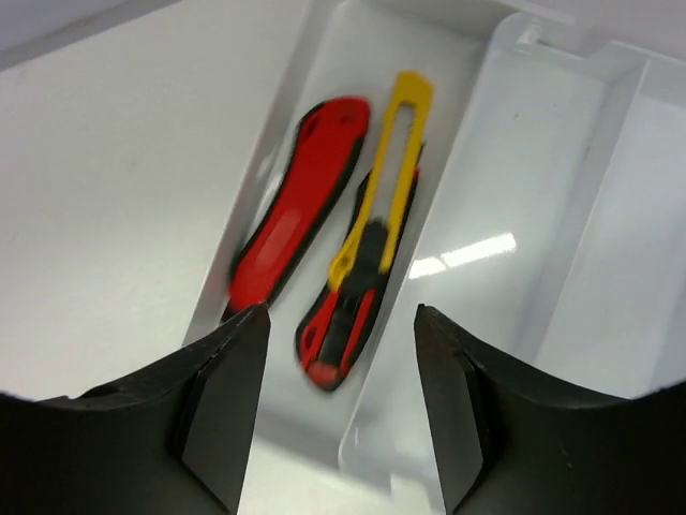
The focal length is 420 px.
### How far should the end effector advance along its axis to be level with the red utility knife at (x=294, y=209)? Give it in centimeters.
~9.7 centimeters

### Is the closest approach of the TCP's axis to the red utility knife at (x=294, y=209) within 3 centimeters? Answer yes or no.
No

